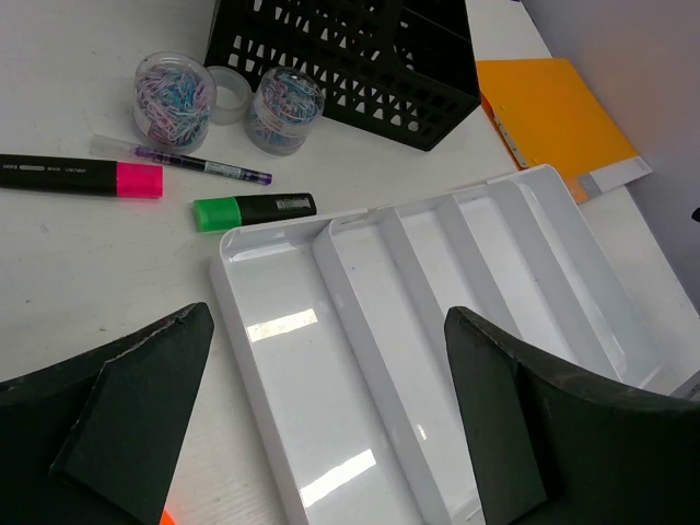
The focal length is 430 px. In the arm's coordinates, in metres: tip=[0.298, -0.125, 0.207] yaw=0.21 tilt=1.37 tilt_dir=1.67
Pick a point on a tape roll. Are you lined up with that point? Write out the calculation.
Tape roll: at (226, 93)
Spot straight below the gripper: (213, 397)
Error right in the picture ≈ -0.026 m, ignoring height (the point only appears right of the landing spot because of the viewpoint)
Error up in the picture ≈ 0.269 m
Picture right, in the arm's axes = (cos(yaw), sin(yaw)) = (cos(0.21), sin(0.21)) = (0.978, 0.208)
Picture up, in the arm's axes = (-sin(yaw), cos(yaw)) = (-0.208, 0.978)
Move = error right × picture right + error up × picture up = -0.026 × (0.978, 0.208) + 0.269 × (-0.208, 0.978) = (-0.081, 0.258) m
New position = tip + move = (0.298, -0.125) + (-0.081, 0.258) = (0.217, 0.133) m
Length of the move = √((-0.081)² + 0.258²) = 0.270 m
Lined up (within 0.02 m)? 0.270 ≥ 0.02, so no
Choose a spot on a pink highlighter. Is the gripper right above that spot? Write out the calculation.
Pink highlighter: at (77, 175)
Spot straight below the gripper: (213, 397)
Error right in the picture ≈ -0.117 m
Error up in the picture ≈ 0.140 m
Picture right, in the arm's axes = (cos(yaw), sin(yaw)) = (cos(0.21), sin(0.21)) = (0.978, 0.208)
Picture up, in the arm's axes = (-sin(yaw), cos(yaw)) = (-0.208, 0.978)
Move = error right × picture right + error up × picture up = -0.117 × (0.978, 0.208) + 0.140 × (-0.208, 0.978) = (-0.144, 0.113) m
New position = tip + move = (0.298, -0.125) + (-0.144, 0.113) = (0.154, -0.012) m
Length of the move = √((-0.144)² + 0.113²) = 0.183 m
Lined up (within 0.02 m)? 0.183 ≥ 0.02, so no
